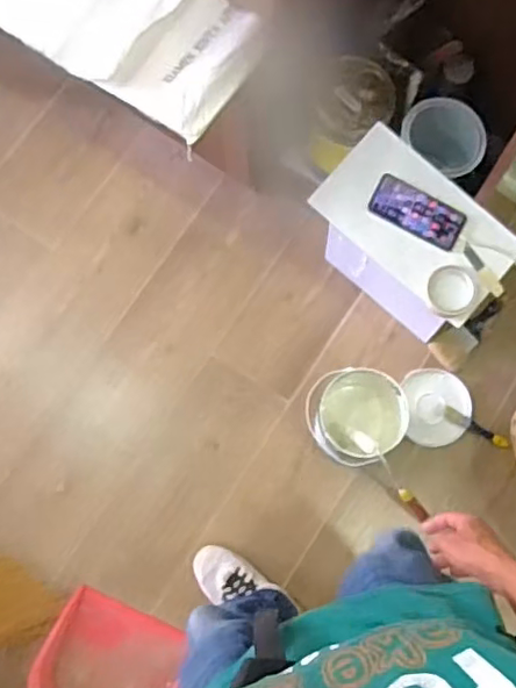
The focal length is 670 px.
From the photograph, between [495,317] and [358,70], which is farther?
[495,317]

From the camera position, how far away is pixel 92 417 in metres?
1.458

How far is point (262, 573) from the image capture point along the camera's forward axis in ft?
4.390

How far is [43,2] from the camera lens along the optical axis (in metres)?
1.259

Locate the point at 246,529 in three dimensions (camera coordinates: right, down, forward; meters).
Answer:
(-0.016, 0.391, 1.360)

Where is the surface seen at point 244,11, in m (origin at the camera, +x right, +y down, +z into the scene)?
(-0.009, -0.578, 1.310)

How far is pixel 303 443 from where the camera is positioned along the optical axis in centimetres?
138.5

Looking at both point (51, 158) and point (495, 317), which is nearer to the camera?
point (495, 317)

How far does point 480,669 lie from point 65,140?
5.144 ft

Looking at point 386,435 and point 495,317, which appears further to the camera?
point 495,317

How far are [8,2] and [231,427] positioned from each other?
32.26 inches

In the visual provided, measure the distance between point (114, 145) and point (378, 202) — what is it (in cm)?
71.0

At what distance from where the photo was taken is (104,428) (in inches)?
57.12

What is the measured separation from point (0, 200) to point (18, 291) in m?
0.230

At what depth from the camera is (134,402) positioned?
145.8 cm

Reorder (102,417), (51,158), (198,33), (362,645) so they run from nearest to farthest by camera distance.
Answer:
(362,645)
(198,33)
(102,417)
(51,158)

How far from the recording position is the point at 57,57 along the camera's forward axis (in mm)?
1208

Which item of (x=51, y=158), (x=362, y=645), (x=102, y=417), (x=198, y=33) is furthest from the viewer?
(x=51, y=158)

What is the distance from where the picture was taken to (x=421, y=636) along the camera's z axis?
1.272 feet

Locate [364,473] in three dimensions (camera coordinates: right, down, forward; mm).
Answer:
(227, 276, 1353)

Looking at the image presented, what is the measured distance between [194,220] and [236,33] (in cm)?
42.7

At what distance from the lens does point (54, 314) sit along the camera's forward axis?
1.509 metres

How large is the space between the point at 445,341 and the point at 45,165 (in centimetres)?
97.3
